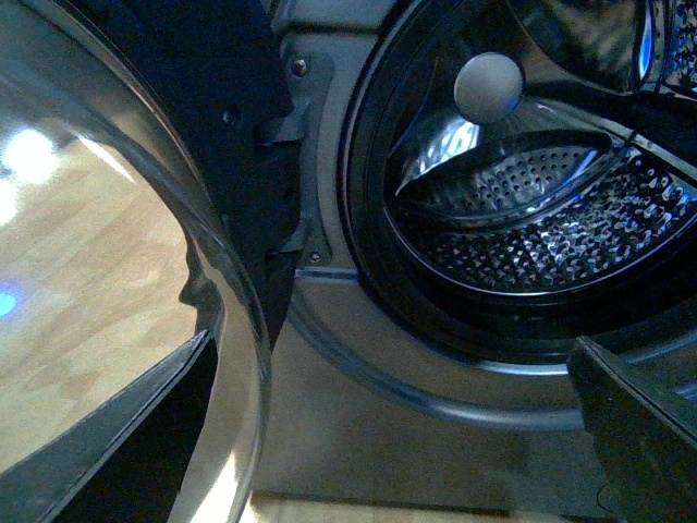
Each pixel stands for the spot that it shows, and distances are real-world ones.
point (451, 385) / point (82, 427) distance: 43.2 cm.
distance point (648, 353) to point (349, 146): 37.2 cm.
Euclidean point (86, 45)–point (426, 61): 20.7 cm.
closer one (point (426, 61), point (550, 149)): Point (426, 61).
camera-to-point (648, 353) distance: 43.9 cm.
